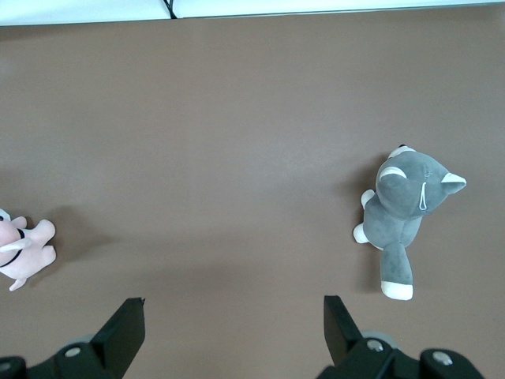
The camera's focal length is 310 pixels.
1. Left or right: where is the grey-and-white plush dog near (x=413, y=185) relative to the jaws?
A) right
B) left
A
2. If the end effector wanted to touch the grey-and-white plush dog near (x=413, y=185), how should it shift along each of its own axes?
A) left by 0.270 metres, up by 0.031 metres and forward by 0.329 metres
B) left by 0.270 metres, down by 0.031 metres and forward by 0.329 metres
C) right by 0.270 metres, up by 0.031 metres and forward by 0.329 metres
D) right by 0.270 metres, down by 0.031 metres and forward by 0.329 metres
C
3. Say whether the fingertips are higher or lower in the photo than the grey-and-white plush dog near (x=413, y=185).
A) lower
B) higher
A
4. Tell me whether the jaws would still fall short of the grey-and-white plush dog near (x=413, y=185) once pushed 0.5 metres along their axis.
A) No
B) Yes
A
